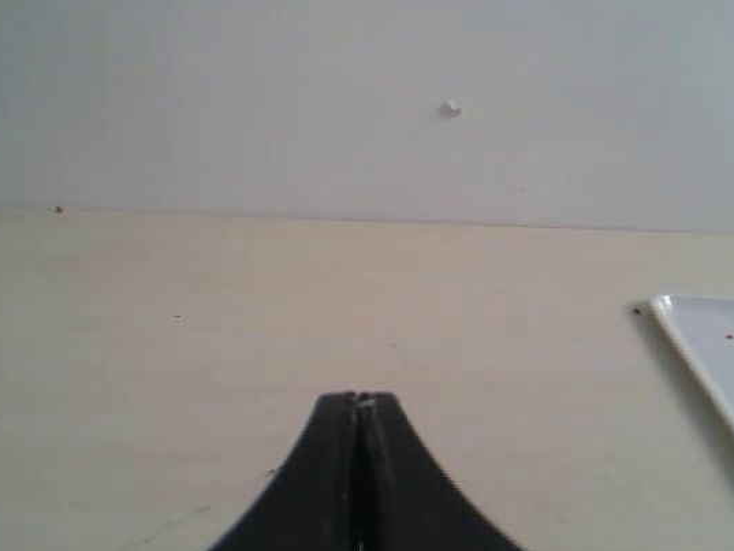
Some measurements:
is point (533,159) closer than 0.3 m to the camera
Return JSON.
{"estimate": false}
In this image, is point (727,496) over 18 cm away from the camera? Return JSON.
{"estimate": true}
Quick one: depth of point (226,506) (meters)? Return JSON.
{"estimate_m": 0.364}
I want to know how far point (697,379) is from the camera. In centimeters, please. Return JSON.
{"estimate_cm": 50.0}
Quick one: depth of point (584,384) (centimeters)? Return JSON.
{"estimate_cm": 48.6}
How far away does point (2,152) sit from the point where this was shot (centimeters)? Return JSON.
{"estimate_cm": 64.2}
